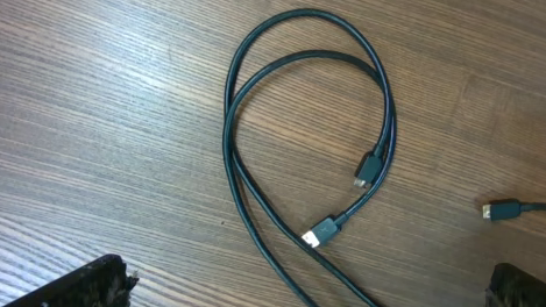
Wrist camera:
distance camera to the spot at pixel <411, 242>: 11.2 inches
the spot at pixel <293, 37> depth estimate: 11.1 inches
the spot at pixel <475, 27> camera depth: 10.9 inches
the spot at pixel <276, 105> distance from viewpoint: 11.2 inches
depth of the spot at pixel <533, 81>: 10.9 inches
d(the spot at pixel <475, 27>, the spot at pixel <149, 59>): 9.9 inches
